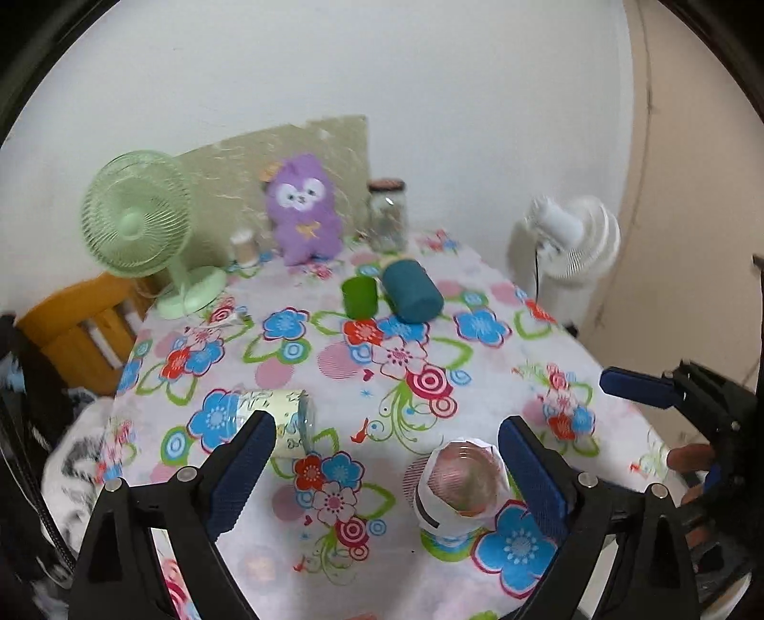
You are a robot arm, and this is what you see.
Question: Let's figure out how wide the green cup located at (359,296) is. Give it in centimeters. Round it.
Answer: ~5 centimeters.

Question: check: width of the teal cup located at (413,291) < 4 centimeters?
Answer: No.

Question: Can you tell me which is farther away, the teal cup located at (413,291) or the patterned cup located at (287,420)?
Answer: The teal cup.

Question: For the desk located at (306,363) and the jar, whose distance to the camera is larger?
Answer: The jar.

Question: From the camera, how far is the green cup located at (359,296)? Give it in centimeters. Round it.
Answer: ~39 centimeters.

